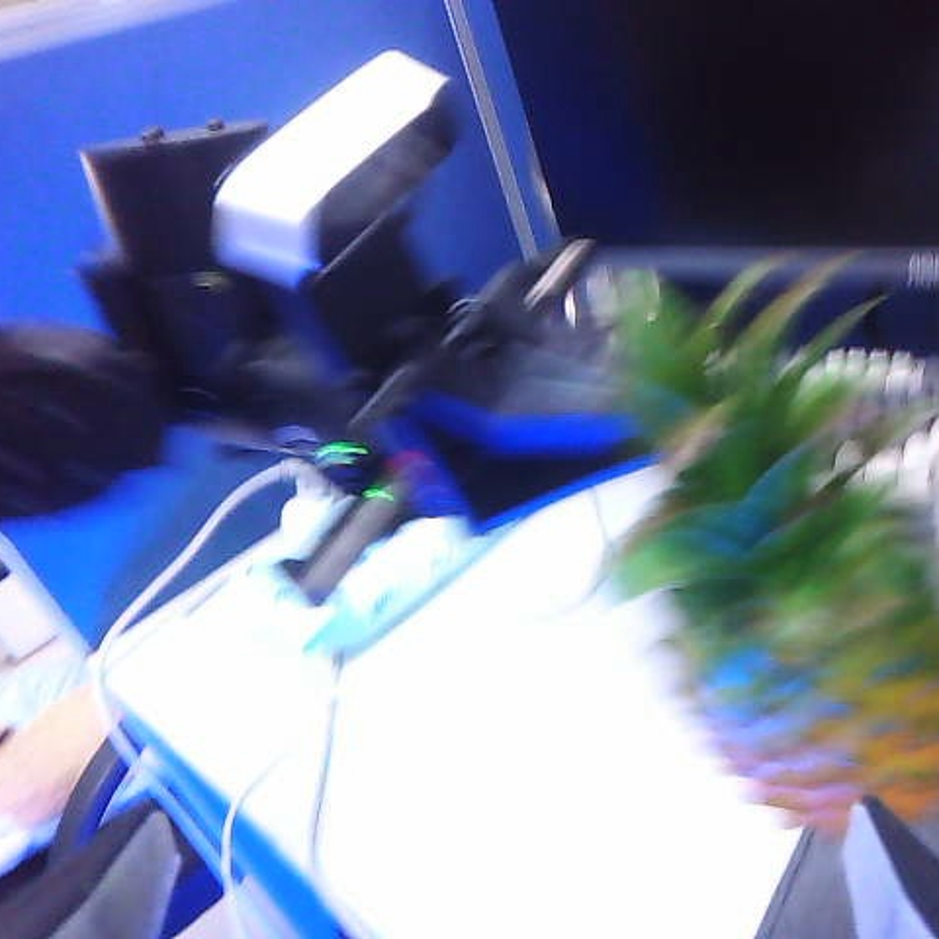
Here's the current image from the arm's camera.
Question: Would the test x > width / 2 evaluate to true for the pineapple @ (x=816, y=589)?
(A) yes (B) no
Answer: A

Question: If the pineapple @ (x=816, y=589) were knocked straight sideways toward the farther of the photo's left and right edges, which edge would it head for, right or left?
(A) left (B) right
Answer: A

